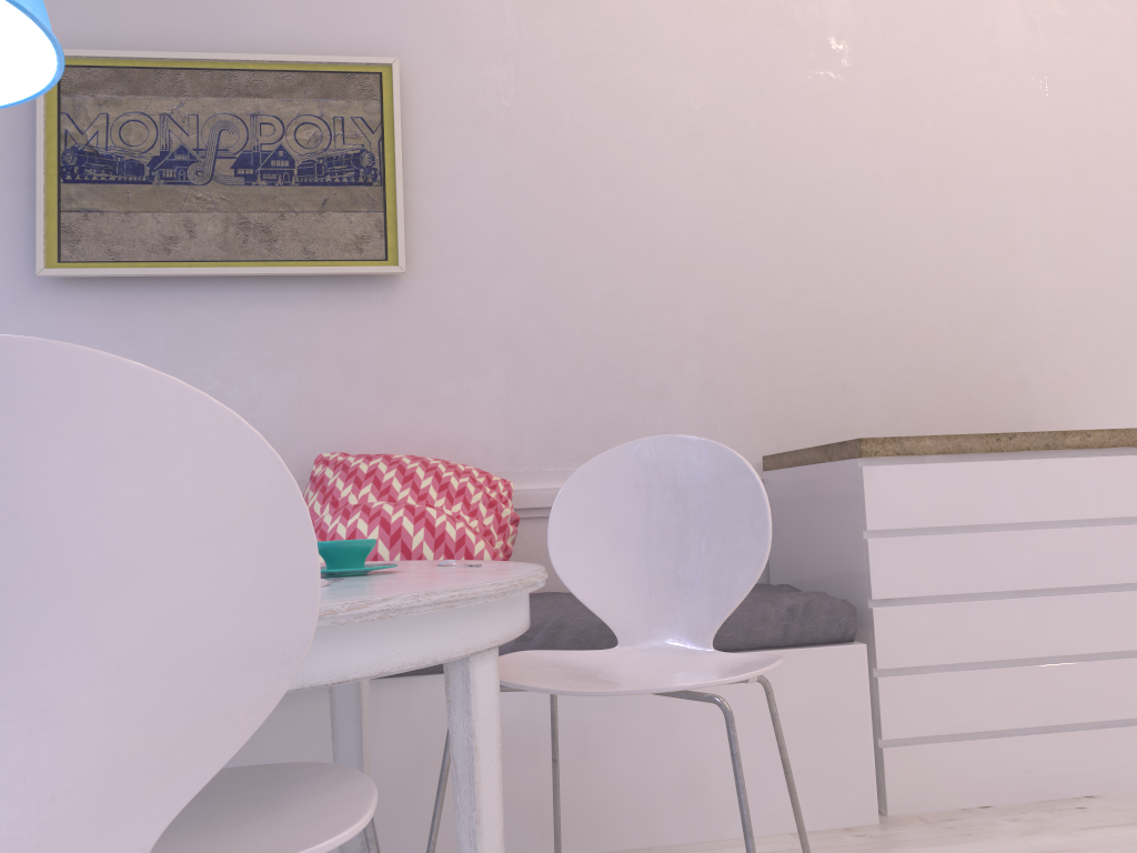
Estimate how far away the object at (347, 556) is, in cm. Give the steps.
Opposite edges: (317, 546), (376, 543)
True size ≈ 8.4 cm
Apparent size = √((376 − 317)² + (546 − 543)²) = 59 px
Focal length ≈ 980 px
Distance from the camera = focal length × true size ÷ apparent size = 980 × 8.4 ÷ 59 = 139.5 cm
